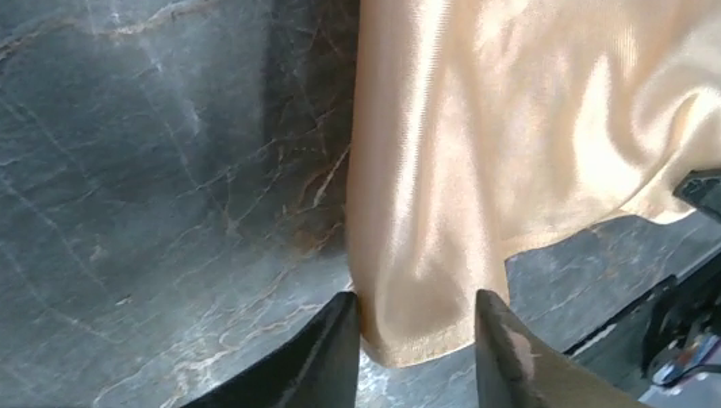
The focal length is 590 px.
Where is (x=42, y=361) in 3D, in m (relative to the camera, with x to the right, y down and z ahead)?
(-0.071, 0.036, 0.137)

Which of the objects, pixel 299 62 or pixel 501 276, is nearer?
pixel 299 62

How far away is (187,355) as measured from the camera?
0.525ft

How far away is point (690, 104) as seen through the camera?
0.238 metres

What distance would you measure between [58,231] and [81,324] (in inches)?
0.96

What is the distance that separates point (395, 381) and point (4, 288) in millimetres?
141

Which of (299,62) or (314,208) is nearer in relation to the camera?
(299,62)

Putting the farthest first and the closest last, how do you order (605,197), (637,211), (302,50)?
(637,211), (605,197), (302,50)

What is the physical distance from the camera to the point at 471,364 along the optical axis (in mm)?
255

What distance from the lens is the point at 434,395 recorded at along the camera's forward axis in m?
0.247

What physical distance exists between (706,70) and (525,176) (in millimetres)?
108

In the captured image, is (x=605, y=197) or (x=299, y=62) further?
(x=605, y=197)

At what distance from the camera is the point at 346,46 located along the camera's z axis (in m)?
0.152

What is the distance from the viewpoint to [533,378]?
0.282 ft

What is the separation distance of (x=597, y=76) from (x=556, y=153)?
0.032m

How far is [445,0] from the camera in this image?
14.3cm

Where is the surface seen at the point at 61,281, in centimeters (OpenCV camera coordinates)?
(-6.4, 1.7, 13.2)

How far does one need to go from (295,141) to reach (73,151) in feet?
0.167

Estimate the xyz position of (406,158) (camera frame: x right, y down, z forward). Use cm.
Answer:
(1.2, -1.1, 14.7)

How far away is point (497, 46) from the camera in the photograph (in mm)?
175

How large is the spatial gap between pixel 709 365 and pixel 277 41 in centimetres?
49.2

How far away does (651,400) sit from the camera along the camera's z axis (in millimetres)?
457

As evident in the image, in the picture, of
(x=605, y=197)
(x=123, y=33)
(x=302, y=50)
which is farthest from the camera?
(x=605, y=197)
